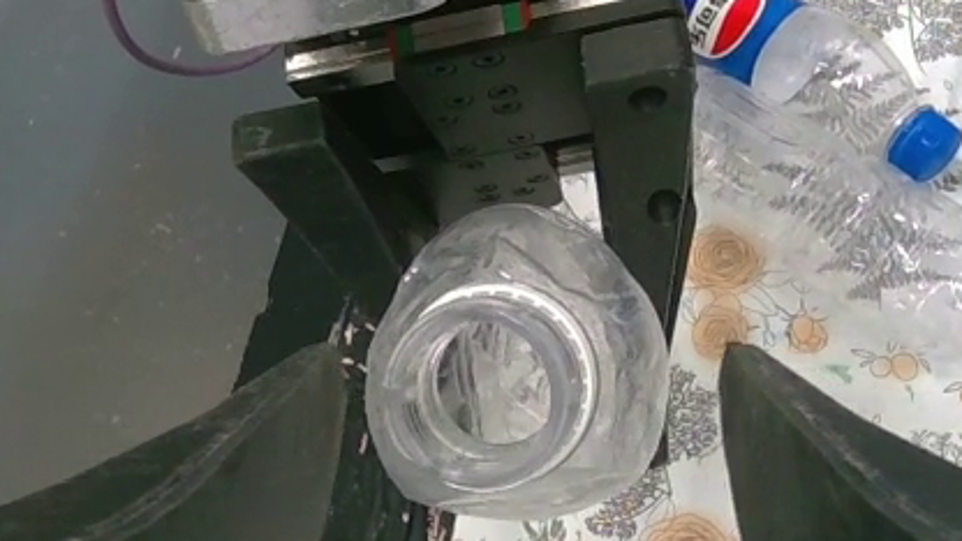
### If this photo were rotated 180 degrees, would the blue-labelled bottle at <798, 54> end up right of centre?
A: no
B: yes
A

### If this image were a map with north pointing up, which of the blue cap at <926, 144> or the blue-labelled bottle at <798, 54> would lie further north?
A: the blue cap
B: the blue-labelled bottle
B

